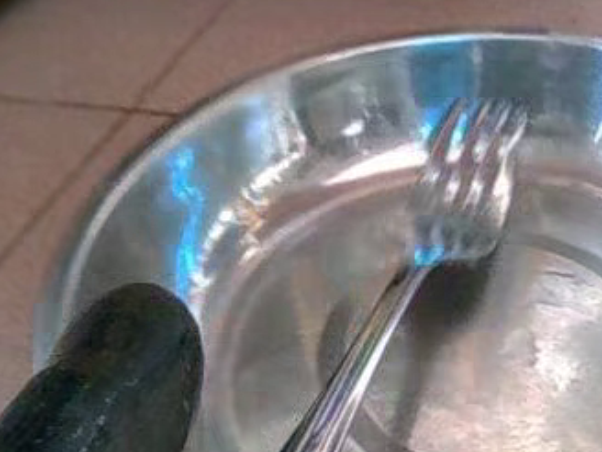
Of the two, the fork at (450, 214) and the spot at (4, 124), the farther is the spot at (4, 124).
In the real scene, the fork at (450, 214) and the spot at (4, 124) are separated by 0.15 metres, point to point.
The spot at (393, 384) has a depth from the camera of 0.15 metres.
The spot at (182, 17) lies at roughly 0.29 metres from the camera.
The spot at (505, 304) lies at roughly 0.16 metres from the camera.
Seen from the camera, the spot at (228, 206) lies at a depth of 0.19 metres.
